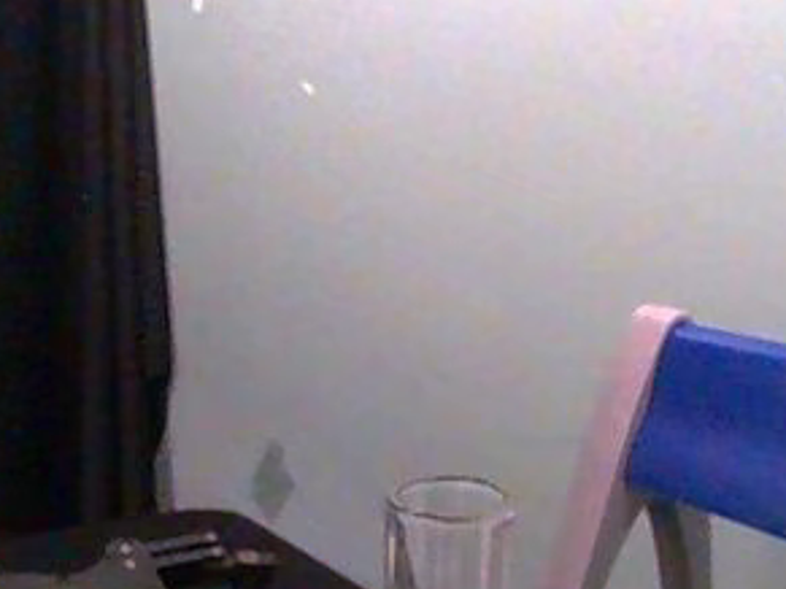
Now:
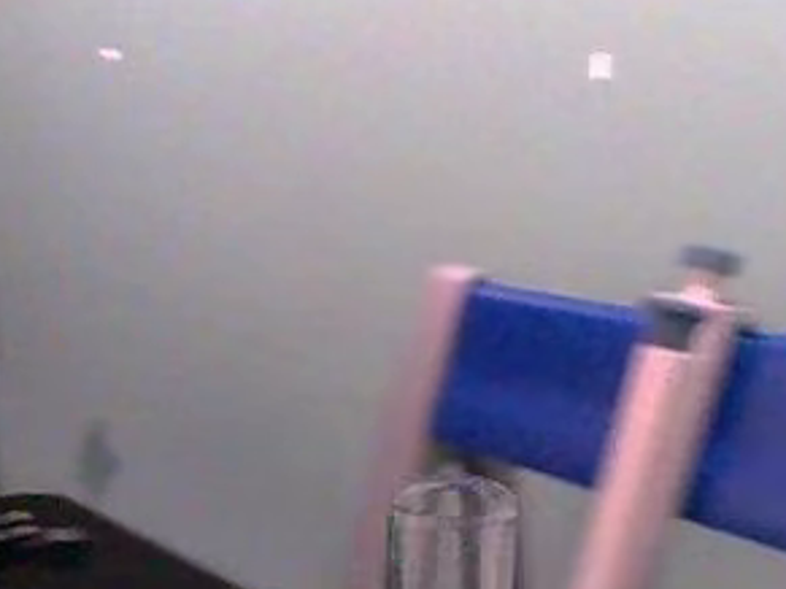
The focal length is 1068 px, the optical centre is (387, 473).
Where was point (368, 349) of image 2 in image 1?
[552, 384]
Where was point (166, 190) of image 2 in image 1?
[354, 220]
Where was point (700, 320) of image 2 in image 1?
out of view
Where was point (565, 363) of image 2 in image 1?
[776, 412]
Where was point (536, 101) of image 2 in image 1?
[741, 137]
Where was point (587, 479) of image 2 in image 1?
out of view
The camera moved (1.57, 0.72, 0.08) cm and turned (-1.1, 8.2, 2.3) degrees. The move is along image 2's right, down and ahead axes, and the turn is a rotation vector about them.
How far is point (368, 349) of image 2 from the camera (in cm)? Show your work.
In image 1: (552, 384)
Lens distortion: small
Without the rotation = (552, 384) rotated by (1.1, -8.2, -2.3) degrees = (394, 361)
Disparity in x = 394 − 368 = 26 px
Pixels from centre = 394 − 387 = 7 px
Depth = (focal length × move right − pixels from centre × move ahead) ÷ disparity = (1068 × 1.57 − 7 × 0.08) ÷ 26 = (1676.76 − 0.56) ÷ 26 = 1676.2 ÷ 26 = 64.5 cm
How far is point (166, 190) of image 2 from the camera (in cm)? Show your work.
In image 1: (354, 220)
Lens distortion: small
Without the rotation = (354, 220) rotated by (1.1, -8.2, -2.3) degrees = (188, 199)
Disparity in x = 188 − 166 = 22 px
Pixels from centre = 188 − 387 = -199 px
Depth = (focal length × move right − pixels from centre × move ahead) ÷ disparity = (1068 × 1.57 − (-199) × 0.08) ÷ 22 = (1676.76 − (-15.92)) ÷ 22 = 1692.68 ÷ 22 = 76.9 cm
